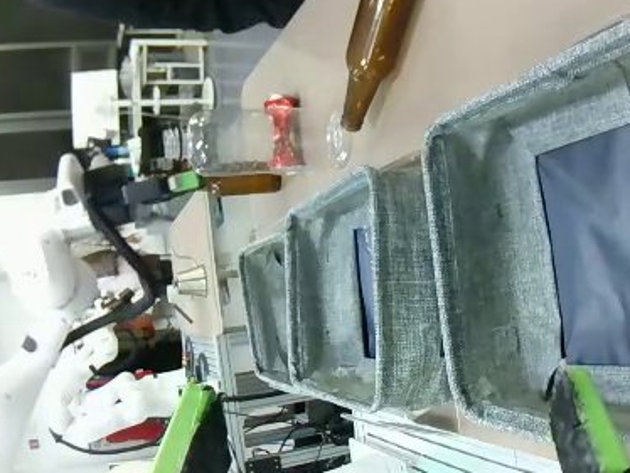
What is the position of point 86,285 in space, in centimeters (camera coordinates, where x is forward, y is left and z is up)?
(86.2, 33.9, -7.2)

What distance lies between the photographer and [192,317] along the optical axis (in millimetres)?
2678

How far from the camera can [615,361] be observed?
37.6 centimetres

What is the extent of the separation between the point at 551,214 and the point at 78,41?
5544 millimetres

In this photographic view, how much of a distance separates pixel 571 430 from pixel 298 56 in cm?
87.4

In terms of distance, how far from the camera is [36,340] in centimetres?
83.0

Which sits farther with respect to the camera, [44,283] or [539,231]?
[44,283]

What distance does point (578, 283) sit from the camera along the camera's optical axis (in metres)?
0.407

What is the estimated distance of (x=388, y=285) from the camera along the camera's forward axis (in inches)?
19.77

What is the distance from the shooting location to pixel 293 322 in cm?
76.8

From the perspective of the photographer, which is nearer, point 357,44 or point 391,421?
point 357,44

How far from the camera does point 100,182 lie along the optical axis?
83.1 cm

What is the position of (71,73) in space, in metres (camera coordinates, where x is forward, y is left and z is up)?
(5.201, 2.264, 1.482)

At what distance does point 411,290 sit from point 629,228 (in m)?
0.197

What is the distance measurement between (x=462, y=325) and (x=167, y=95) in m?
4.596

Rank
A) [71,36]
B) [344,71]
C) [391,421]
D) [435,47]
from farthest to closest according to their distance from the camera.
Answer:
[71,36], [391,421], [344,71], [435,47]

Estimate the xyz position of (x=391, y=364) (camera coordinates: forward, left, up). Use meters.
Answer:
(0.492, -0.062, -0.105)

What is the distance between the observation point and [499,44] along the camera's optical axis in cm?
47.8

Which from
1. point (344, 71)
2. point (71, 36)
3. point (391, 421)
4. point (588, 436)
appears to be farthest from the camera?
point (71, 36)

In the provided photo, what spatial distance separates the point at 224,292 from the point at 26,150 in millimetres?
3795

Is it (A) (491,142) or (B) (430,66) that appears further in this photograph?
(B) (430,66)

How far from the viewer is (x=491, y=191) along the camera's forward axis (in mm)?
463

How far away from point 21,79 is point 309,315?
529.6 centimetres
